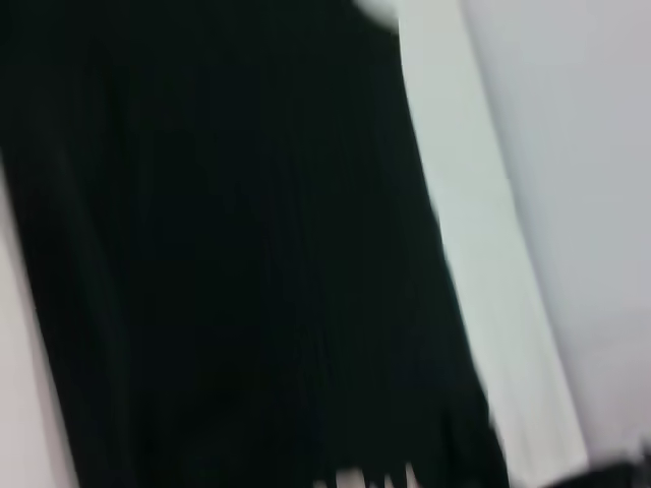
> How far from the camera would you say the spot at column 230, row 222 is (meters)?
about 0.367 meters
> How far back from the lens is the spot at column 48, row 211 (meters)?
about 0.267 meters
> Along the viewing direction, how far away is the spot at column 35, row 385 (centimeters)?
about 24.0 centimeters
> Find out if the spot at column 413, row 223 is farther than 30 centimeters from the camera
yes
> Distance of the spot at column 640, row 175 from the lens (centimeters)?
about 88.8 centimeters
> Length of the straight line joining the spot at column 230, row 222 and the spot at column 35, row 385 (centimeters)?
about 15.5 centimeters
